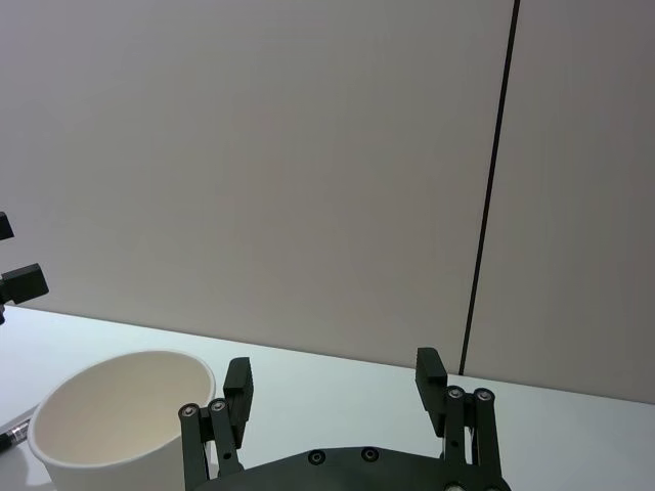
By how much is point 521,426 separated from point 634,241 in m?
0.180

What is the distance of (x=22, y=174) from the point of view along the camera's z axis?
467 mm

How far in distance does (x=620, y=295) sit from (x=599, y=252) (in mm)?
44

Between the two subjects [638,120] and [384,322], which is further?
[384,322]

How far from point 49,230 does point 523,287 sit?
528mm

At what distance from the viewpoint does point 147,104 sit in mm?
394

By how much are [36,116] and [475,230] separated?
0.474m

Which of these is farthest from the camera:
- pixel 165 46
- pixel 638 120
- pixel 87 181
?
pixel 87 181

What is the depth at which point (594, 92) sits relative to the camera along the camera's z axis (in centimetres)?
29.0

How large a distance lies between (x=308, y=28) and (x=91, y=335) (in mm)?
404

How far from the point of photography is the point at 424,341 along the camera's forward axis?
0.402 m

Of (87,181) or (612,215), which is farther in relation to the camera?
(87,181)

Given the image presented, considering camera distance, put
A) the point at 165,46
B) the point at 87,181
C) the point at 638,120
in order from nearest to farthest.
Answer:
the point at 638,120, the point at 165,46, the point at 87,181

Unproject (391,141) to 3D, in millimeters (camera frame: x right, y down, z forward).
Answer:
(58, -89, 342)

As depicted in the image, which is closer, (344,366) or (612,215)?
(612,215)

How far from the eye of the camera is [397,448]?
0.330 meters

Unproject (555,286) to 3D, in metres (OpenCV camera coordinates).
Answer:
(0.201, 0.036, 0.348)

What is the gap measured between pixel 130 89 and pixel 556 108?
380 millimetres

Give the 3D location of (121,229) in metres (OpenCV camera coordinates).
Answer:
(-0.230, -0.018, 0.455)

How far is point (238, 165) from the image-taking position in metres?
0.389

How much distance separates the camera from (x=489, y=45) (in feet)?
0.978

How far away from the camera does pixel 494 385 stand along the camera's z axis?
1.267 feet

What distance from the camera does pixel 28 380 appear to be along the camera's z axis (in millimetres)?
400
